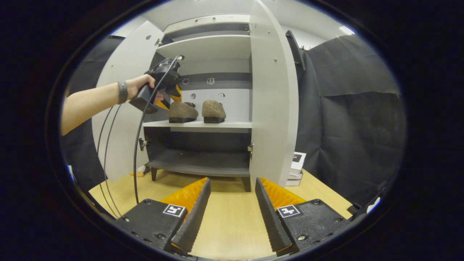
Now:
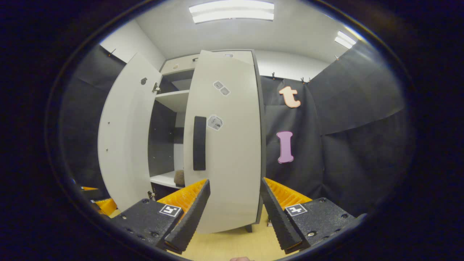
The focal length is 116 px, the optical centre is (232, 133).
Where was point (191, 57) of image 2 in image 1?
[192, 19]
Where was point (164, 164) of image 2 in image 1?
[160, 112]
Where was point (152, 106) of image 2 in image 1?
[153, 57]
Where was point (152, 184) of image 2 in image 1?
[145, 129]
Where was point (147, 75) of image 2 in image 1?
[152, 33]
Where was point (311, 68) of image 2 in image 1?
[312, 40]
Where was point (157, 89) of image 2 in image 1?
[159, 43]
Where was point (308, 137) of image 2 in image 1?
[307, 97]
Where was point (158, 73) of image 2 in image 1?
[161, 32]
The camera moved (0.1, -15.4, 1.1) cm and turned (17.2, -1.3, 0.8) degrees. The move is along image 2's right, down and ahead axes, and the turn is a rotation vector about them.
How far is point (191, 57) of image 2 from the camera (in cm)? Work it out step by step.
In image 1: (192, 19)
Lens distortion: too large to triangulate
Estimated depth: about 49.1 cm
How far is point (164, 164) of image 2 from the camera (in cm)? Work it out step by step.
In image 1: (160, 112)
Lens distortion: too large to triangulate
Estimated depth: about 55.6 cm
